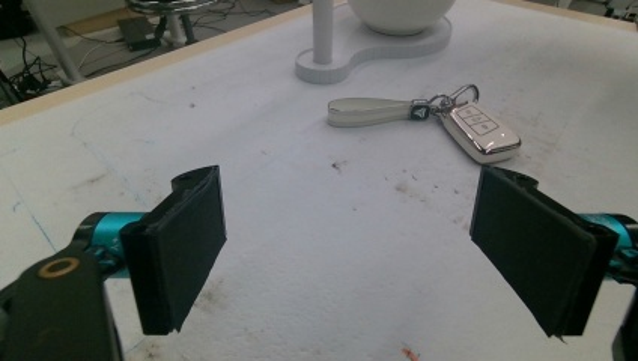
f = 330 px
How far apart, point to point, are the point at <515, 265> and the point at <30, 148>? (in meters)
Just about 0.341m.
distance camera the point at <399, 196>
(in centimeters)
22.9cm from the camera.
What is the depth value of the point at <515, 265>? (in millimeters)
It's roughly 85mm from the lens.
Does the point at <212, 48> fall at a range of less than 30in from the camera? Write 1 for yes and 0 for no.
1
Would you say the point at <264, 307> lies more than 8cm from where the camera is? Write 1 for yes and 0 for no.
1
